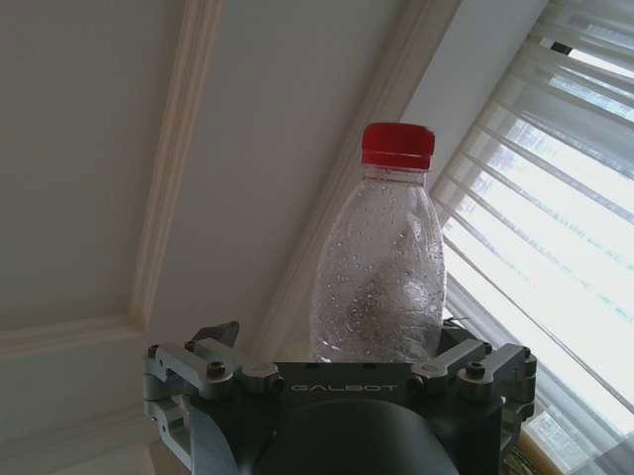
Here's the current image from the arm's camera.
Q1. How far from the camera would you say point (244, 124) is? Round it.
A1. Maybe 1.8 m.

Q2. How far from the camera would you say point (37, 189) is? Round it.
A2. Maybe 1.6 m.

Q3. How far from the camera would you say point (160, 306) is? Round it.
A3. Maybe 2.3 m.

Q4. How far from the camera would you say point (48, 215) is? Round it.
A4. Maybe 1.7 m.

